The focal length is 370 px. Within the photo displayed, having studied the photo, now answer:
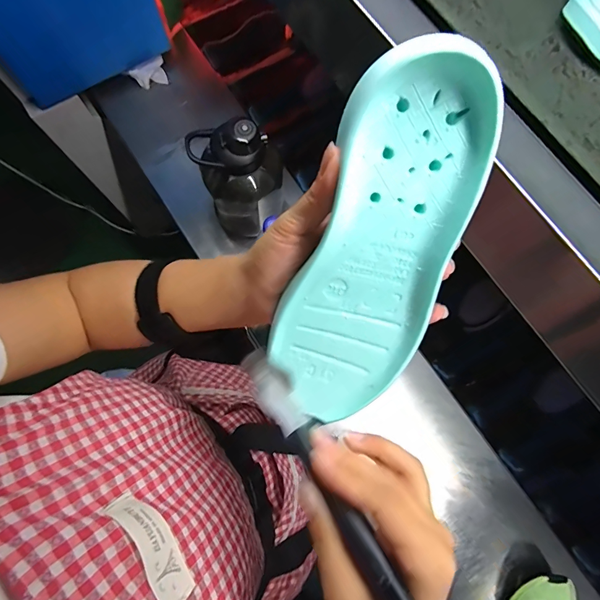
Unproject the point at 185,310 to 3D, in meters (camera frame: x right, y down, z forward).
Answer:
(-0.083, 0.008, 0.271)

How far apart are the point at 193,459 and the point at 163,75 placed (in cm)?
79.2

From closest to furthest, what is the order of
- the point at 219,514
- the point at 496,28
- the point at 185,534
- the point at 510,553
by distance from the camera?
the point at 185,534
the point at 219,514
the point at 496,28
the point at 510,553

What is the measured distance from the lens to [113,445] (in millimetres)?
234

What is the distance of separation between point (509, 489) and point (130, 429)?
628mm

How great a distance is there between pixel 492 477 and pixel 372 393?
0.524m

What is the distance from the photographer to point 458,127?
17.8 centimetres

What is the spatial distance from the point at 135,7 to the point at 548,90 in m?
0.734

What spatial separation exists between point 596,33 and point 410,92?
0.243 meters

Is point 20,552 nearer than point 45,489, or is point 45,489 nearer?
point 20,552

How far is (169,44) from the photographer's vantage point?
76.9 centimetres

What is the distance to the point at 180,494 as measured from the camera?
251mm

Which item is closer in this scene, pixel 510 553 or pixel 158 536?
pixel 158 536

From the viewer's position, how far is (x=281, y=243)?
0.213 m

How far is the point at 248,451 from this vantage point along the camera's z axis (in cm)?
41.6

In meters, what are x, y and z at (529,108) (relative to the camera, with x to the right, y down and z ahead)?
(0.177, -0.148, 0.288)

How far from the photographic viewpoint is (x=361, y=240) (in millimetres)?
206

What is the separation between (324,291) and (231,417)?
27.8cm

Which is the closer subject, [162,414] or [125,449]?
[125,449]

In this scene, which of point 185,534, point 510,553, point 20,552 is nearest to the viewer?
point 20,552

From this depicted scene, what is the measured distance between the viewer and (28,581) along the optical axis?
0.496 ft

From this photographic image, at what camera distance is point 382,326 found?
23.1 centimetres

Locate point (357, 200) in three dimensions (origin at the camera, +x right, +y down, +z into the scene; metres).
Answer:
(0.031, -0.053, 0.197)
